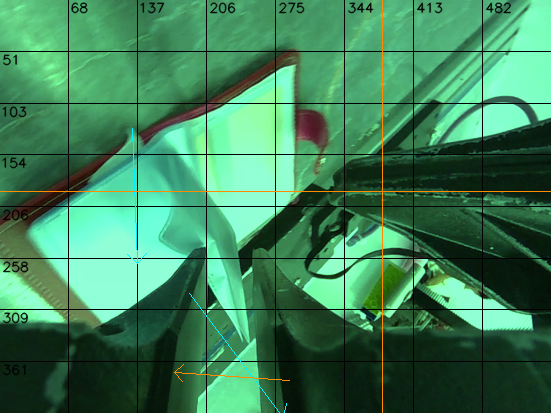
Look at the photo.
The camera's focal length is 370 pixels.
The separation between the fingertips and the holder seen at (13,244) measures 3.1in.
